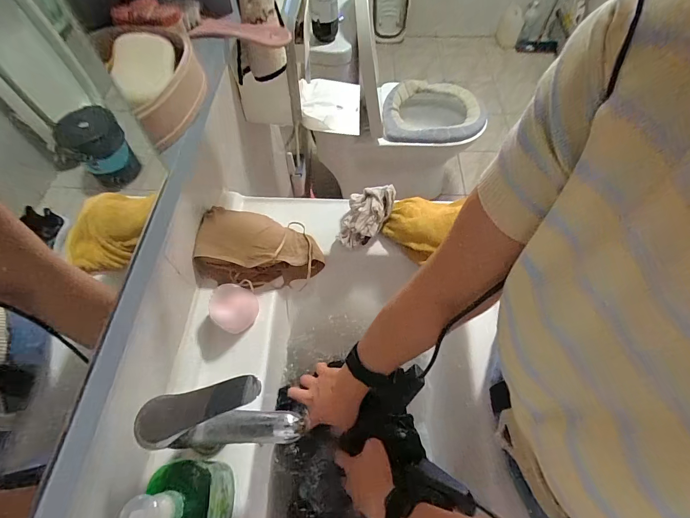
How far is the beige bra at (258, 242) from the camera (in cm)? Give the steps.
Edges: (195, 241), (325, 264)
True size: about 21.8 cm
Apparent size = sqrt((325 - 195)^2 + (264 - 241)^2) = 132 px
Focal length: about 350 px
Depth = focal length * true size / apparent size = 350 * 21.8 / 132 = 57.8 cm
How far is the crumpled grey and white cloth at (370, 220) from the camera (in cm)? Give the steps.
Edges: (376, 186), (351, 248)
True size: about 11.5 cm
Apparent size = sqrt((376 - 351)^2 + (248 - 186)^2) = 67 px
Depth = focal length * true size / apparent size = 350 * 11.5 / 67 = 60.1 cm
